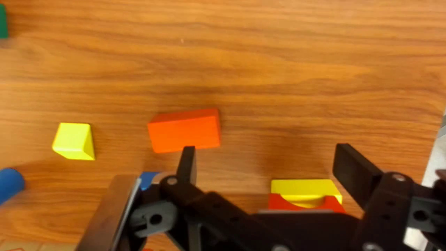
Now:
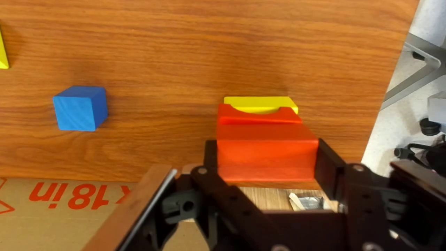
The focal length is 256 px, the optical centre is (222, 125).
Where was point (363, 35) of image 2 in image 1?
[398, 127]
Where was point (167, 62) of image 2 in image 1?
[222, 153]
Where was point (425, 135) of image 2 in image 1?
out of view
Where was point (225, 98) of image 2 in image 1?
[272, 181]
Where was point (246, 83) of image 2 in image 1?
[291, 168]
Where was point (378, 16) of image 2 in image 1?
[410, 112]
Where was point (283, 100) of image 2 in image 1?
[326, 185]
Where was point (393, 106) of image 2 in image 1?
hidden
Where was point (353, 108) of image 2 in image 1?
hidden
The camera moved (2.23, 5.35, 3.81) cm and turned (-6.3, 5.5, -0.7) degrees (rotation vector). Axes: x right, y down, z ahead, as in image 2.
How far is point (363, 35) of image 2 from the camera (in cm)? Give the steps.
Same point in image 1: (398, 127)
Lens distortion: small
Corrected for the turn = (398, 127) rotated by (6.3, -5.5, 0.7) degrees = (365, 101)
Disparity in y = 101 - 35 = 66 px
Pixels from centre = 101 - 125 = -24 px
Depth = (focal length * move down - pixels from centre * move ahead) / disparity = (256 * 5.35 - (-24) * 3.81) / 66 = (1369.6 - (-91.44)) / 66 = 1461.04 / 66 = 22.1 cm
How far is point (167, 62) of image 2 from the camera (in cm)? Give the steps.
Same point in image 1: (222, 153)
Lens distortion: small
Corrected for the turn = (222, 153) rotated by (6.3, -5.5, 0.7) degrees = (197, 125)
Disparity in y = 125 - 62 = 63 px
Pixels from centre = 125 - 125 = 0 px
Depth = (focal length * move down - pixels from centre * move ahead) / disparity = (256 * 5.35 - 0 * 3.81) / 63 = (1369.6 - 0) / 63 = 1369.6 / 63 = 21.7 cm
